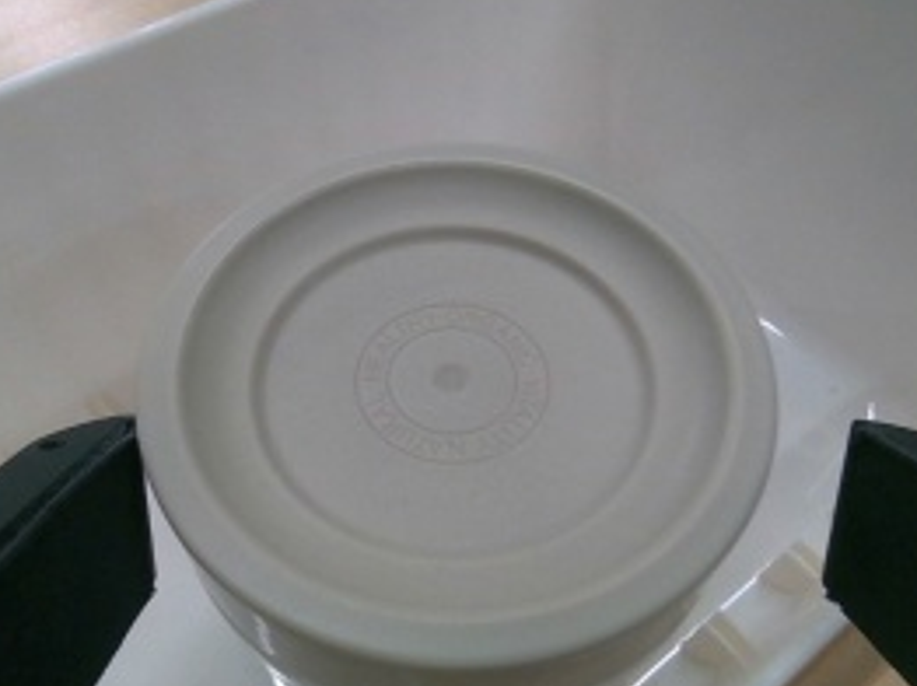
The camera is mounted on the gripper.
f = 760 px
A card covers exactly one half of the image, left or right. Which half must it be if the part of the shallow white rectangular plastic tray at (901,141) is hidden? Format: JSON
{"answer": "right"}

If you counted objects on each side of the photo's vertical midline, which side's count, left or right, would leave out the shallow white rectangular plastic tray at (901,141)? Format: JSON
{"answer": "left"}

